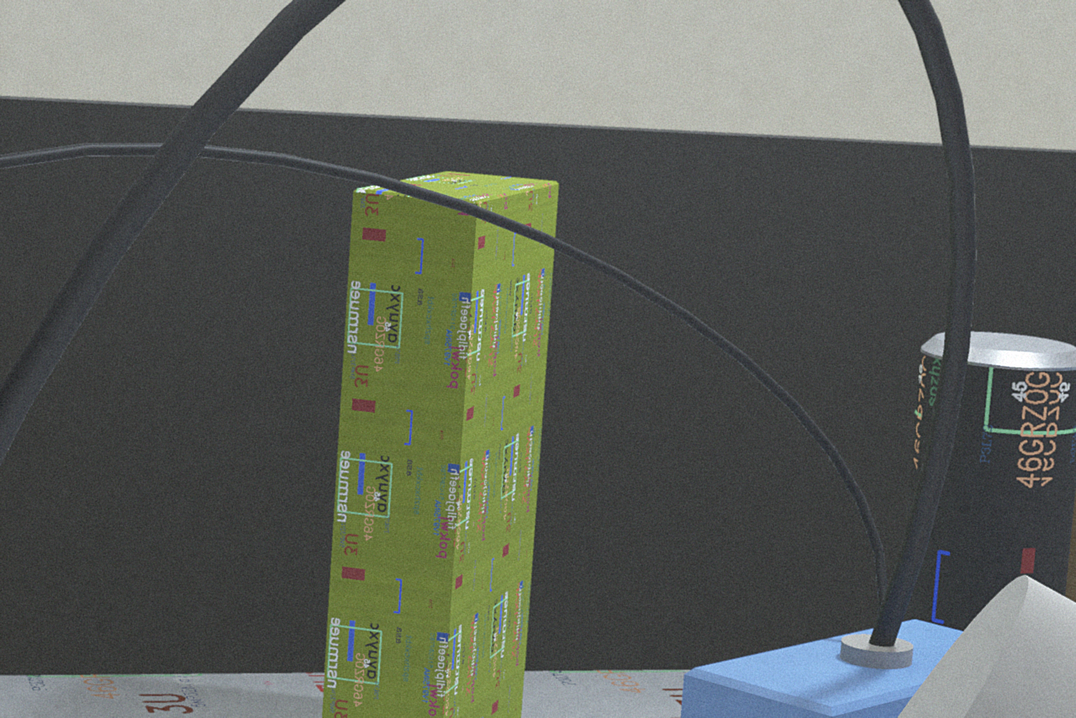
- point (178, 369) z-depth: 4.3 feet.
- point (832, 67) vs point (646, 433) depth delta: 7.5 feet.
- point (1024, 558) camera range: 3.0 feet.
- point (619, 1) depth: 11.4 feet.
